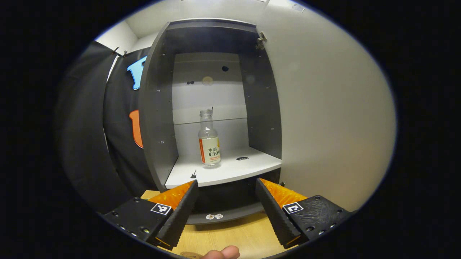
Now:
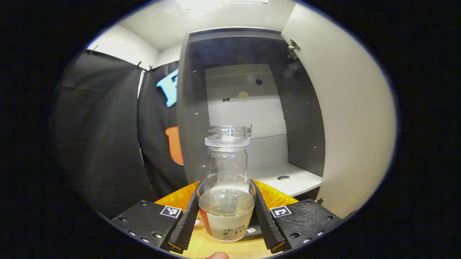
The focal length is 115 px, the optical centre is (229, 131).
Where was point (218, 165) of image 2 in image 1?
moved
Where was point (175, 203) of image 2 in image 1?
on the gripper
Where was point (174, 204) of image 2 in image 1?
on the gripper
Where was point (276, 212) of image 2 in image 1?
on the gripper
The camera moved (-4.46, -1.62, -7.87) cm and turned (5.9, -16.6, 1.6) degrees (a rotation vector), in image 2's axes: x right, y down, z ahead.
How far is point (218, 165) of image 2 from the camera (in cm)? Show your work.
In image 1: it moved, so can't triangulate
Depth ≈ 9.7 cm
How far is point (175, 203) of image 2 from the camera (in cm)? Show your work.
In image 1: it moves with the camera, so can't triangulate
Depth ≈ 7.7 cm
